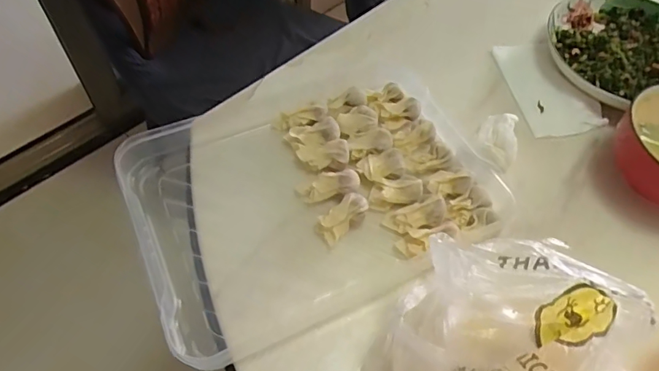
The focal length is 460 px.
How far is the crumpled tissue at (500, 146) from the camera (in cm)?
46.6
